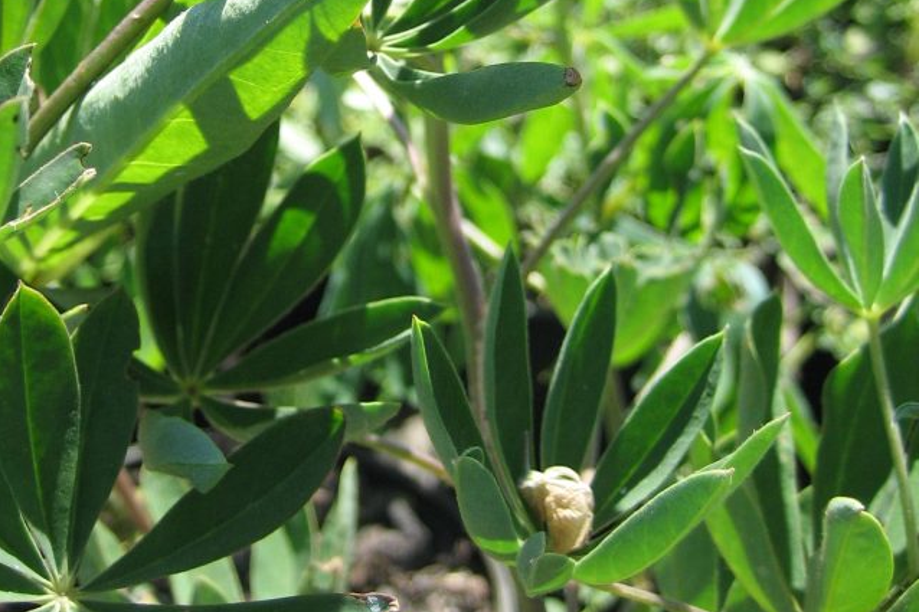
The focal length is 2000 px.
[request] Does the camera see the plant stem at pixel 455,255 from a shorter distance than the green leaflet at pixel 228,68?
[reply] Nope
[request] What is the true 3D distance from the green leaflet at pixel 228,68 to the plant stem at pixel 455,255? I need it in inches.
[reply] 3.2 inches
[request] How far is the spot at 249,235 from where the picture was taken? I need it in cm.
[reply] 33.8 centimetres
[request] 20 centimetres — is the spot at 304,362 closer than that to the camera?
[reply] Nope
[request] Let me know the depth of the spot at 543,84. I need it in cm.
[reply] 26.5 centimetres
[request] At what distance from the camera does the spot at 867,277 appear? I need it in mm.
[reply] 312 millimetres
